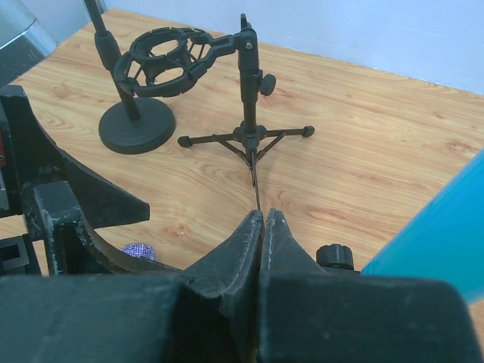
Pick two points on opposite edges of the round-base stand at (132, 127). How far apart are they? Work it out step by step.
True size ≈ 10.3 cm
Opposite edges: (100, 135), (174, 117)
Size in pixels = sqrt((174 - 100)^2 + (135 - 117)^2) = 76 px
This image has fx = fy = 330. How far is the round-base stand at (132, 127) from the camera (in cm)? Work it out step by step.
Depth = focal length * true size / size in pixels = 330 * 10.3 / 76 = 44.7 cm
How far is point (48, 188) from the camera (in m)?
0.102
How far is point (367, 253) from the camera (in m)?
0.379
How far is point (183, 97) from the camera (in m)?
0.518
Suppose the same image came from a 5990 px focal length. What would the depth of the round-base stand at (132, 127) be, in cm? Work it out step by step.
Depth = focal length * true size / size in pixels = 5990 * 10.3 / 76 = 811.8 cm
